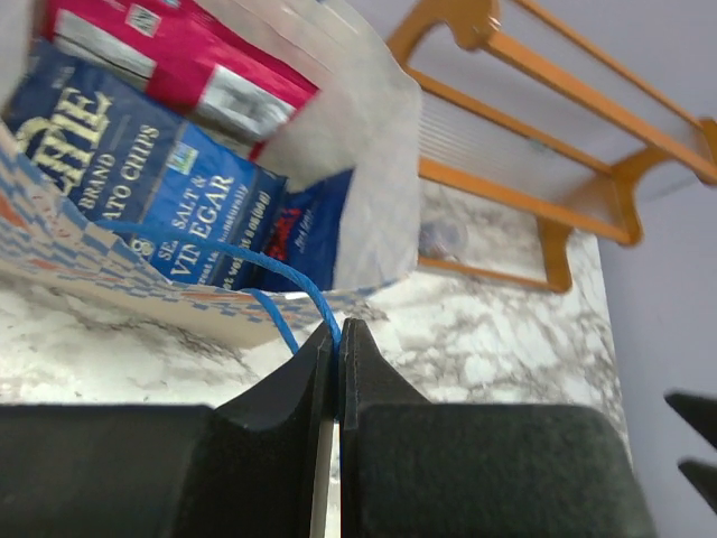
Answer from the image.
Operator: dist the spot at pixel (573,144) to the spot at pixel (264,86)? In inches, please.
Robot: 22
Operator: Looking at this photo, what's the depth of the spot at pixel (186,186)? In inches, please.
Robot: 13
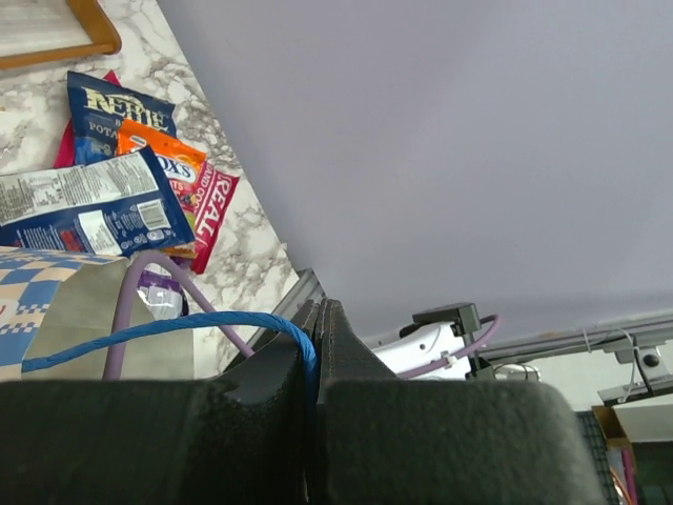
Operator: dist the spot at pixel (171,304) to the spot at pixel (380,286)? In inches, please.
Robot: 19
Operator: Looking at this photo, what's the depth of the spot at pixel (158,92)? In inches, please.
Robot: 27
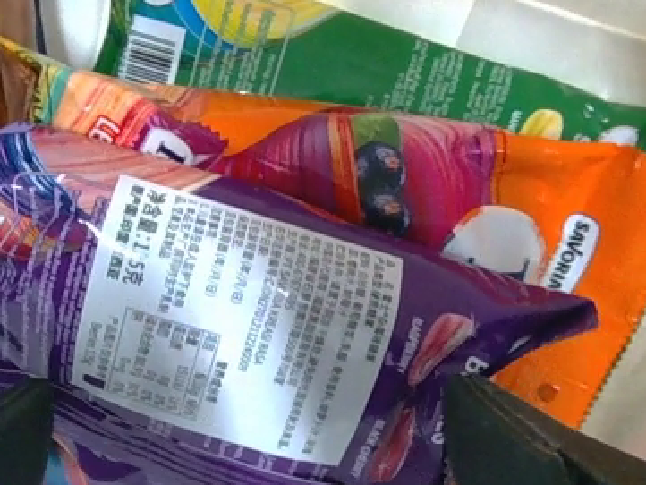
Operator: dist the spot at pixel (621,299) to the spot at pixel (274,145)? In inches, please.
Robot: 4
Operator: Looking at this photo, what's the depth of the spot at pixel (283,321)? In inches, please.
Robot: 6
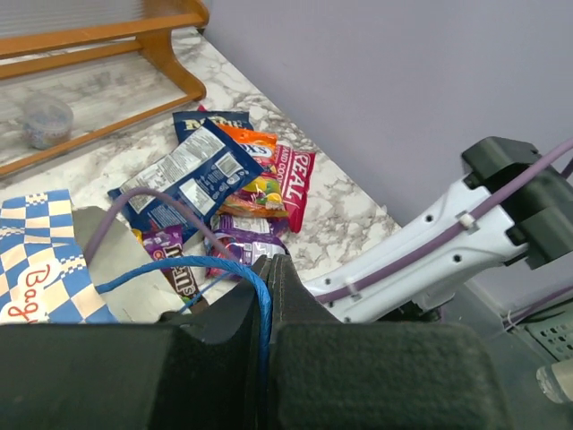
Operator: dist the spot at pixel (556,408) to the spot at pixel (125,70)? In inches, please.
Robot: 43
Operator: Looking at this photo, what's the depth of the spot at pixel (556,408)? In inches, please.
Robot: 27
